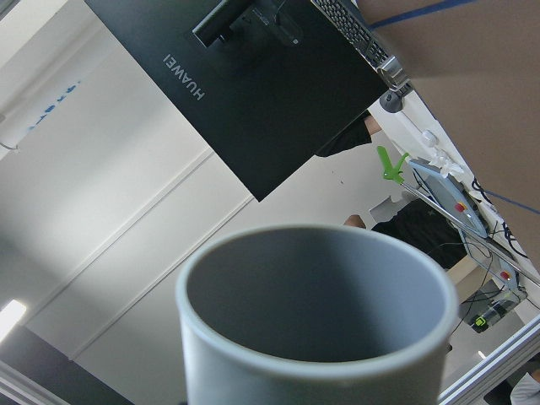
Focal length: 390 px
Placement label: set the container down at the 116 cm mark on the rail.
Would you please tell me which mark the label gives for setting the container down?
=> The 116 cm mark
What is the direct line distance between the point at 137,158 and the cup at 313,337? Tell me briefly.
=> I get 263 cm.
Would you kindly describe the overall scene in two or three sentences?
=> The view is tilted, with a pale, round-rimmed container close to the camera and the back of a black HUAWEI screen above it. Behind them are white walls, a brown surface, and a cluttered area with cables, a green clamp-like item and metal rails. A bright light shows at the left edge.
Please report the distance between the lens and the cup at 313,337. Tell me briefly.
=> The depth is 15 cm.
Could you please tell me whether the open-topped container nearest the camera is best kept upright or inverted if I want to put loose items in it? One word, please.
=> Upright
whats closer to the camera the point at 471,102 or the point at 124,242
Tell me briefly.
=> The point at 471,102 is in front.
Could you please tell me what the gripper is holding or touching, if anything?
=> No gripper fingers can be clearly seen, so I can't tell whether it is holding or touching anything.
